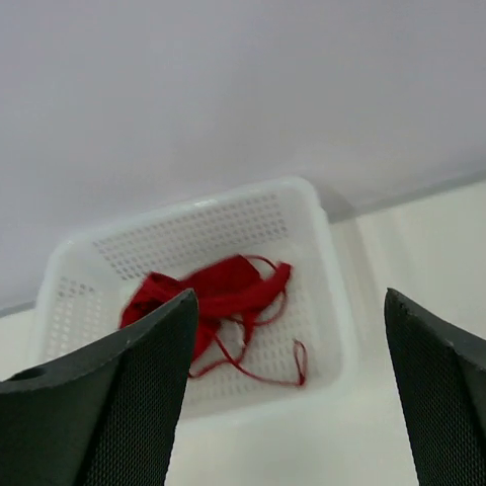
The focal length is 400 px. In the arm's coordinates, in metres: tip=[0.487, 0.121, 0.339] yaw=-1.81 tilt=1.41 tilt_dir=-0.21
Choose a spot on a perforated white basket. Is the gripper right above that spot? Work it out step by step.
Perforated white basket: at (306, 194)
Where the gripper would land: (349, 415)
Error right in the image ≈ -0.026 m
Error up in the image ≈ 0.233 m
Image right, in the arm's axes = (cos(yaw), sin(yaw)) = (cos(-1.81), sin(-1.81)) = (-0.237, -0.972)
Image up, in the arm's axes = (-sin(yaw), cos(yaw)) = (0.972, -0.237)
Move = error right · image right + error up · image up = -0.026 · (-0.237, -0.972) + 0.233 · (0.972, -0.237) = (0.233, -0.030) m
Goal = tip + move = (0.487, 0.121) + (0.233, -0.030) = (0.720, 0.091) m
Distance to move = √(0.233² + (-0.030)²) = 0.235 m
Lined up (within 0.02 m)? 0.235 ≥ 0.02, so no
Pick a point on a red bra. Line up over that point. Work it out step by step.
Red bra: at (210, 294)
Where the gripper would land: (349, 415)
Error right in the image ≈ -0.158 m
Error up in the image ≈ 0.141 m
Image right, in the arm's axes = (cos(yaw), sin(yaw)) = (cos(-1.81), sin(-1.81)) = (-0.237, -0.972)
Image up, in the arm's axes = (-sin(yaw), cos(yaw)) = (0.972, -0.237)
Move = error right · image right + error up · image up = -0.158 · (-0.237, -0.972) + 0.141 · (0.972, -0.237) = (0.174, 0.120) m
Goal = tip + move = (0.487, 0.121) + (0.174, 0.120) = (0.661, 0.241) m
Distance to move = √(0.174² + 0.120²) = 0.211 m
Lined up before moving (within 0.02 m)? 0.211 ≥ 0.02, so no
